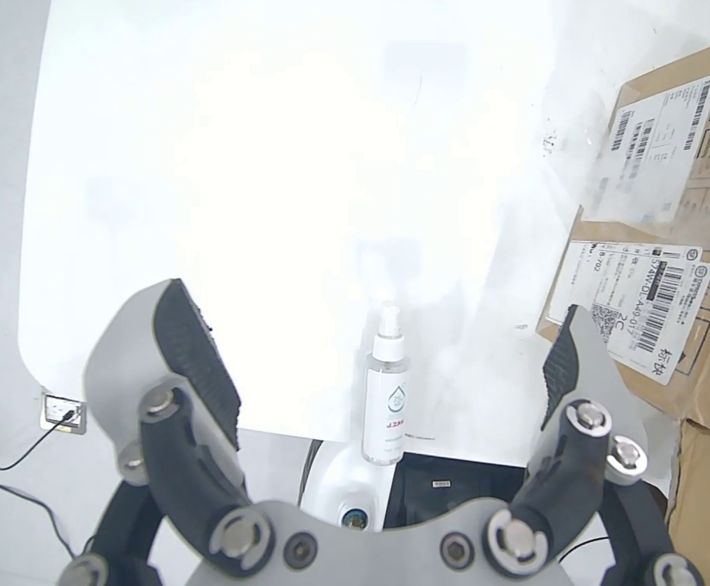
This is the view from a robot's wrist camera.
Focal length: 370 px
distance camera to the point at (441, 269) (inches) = 12.7
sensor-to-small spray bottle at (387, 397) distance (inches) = 12.0
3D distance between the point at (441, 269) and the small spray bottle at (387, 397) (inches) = 4.7
